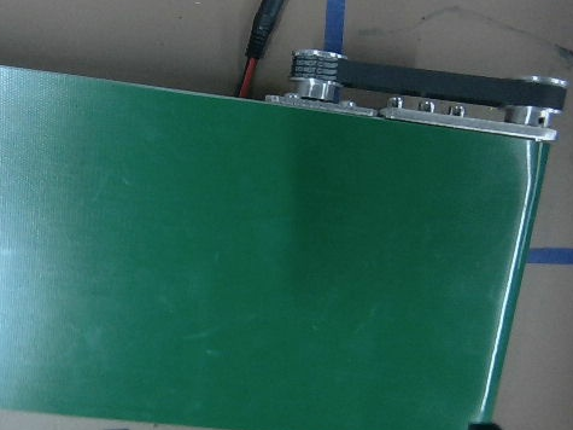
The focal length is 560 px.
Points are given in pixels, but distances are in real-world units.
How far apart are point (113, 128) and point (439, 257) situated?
0.156 metres

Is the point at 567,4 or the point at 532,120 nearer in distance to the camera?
the point at 532,120

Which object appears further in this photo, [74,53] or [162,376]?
[74,53]

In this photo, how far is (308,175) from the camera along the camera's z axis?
0.812 ft

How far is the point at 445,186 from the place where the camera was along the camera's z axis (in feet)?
0.835

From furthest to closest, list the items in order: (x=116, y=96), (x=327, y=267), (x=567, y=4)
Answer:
(x=567, y=4) → (x=327, y=267) → (x=116, y=96)

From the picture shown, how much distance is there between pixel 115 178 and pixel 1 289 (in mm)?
71

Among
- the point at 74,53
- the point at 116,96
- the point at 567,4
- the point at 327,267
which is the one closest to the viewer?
the point at 116,96

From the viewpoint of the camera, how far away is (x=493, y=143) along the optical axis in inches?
9.95

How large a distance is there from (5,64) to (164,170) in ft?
0.406

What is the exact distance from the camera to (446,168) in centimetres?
25.3

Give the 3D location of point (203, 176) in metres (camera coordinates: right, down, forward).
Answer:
(-0.037, -0.017, 0.243)

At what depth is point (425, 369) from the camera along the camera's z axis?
26.5 cm

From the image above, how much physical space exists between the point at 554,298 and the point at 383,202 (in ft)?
0.531

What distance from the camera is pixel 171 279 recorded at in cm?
24.8

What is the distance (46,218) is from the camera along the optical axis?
0.239 m

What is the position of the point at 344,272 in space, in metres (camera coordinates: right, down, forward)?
(0.026, 0.026, 0.256)

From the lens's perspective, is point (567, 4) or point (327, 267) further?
point (567, 4)

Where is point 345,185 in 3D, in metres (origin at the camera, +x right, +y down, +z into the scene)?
(0.026, -0.013, 0.250)

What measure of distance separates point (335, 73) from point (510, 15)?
122mm

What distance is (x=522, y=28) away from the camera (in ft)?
1.046

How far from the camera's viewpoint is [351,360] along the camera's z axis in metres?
0.261
